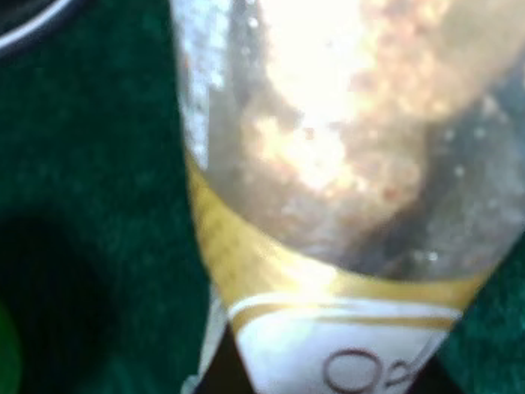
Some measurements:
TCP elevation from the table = 5.6 inches.
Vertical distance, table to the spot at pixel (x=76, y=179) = 0.0 inches.
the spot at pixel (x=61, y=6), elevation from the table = 3.9 inches.
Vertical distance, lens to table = 9.6 inches.
